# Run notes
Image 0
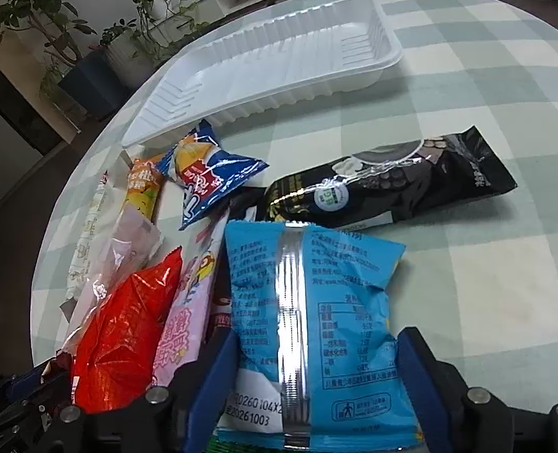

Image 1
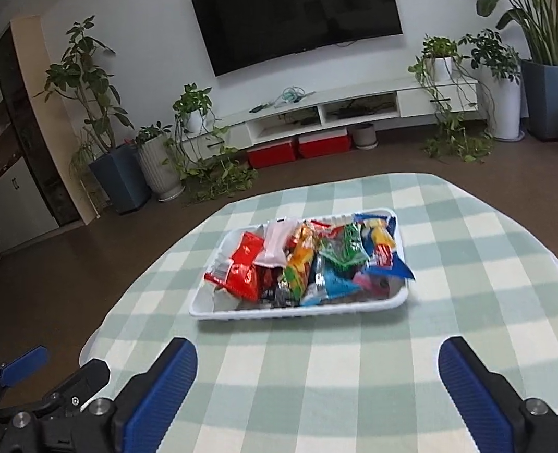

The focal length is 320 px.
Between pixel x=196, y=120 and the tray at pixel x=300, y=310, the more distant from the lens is pixel x=196, y=120.
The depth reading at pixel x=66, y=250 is 237.1 cm.
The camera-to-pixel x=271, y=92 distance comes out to 217.7 cm.
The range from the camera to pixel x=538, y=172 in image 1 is 132.0 cm.
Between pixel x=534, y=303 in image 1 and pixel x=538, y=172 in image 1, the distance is 160.8 cm.
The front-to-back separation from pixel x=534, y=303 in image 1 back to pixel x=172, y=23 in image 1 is 168.6 cm.
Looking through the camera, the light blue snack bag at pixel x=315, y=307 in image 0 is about 11.1 cm away.
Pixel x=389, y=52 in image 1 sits 190.5 cm from the camera.
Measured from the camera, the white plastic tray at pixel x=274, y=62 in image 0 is 32.8 cm away.
